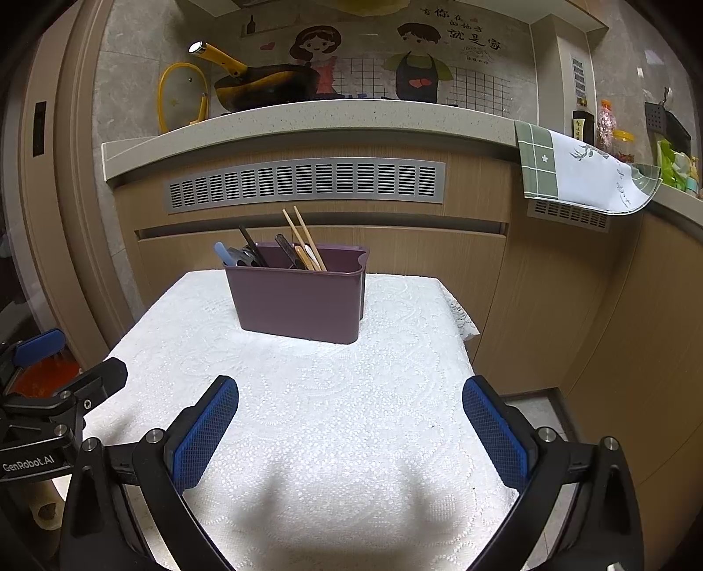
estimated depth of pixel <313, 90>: 61 cm
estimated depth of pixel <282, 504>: 17 cm
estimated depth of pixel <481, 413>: 9 cm
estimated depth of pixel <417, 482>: 19 cm
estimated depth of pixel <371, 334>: 38 cm
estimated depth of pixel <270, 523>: 16 cm
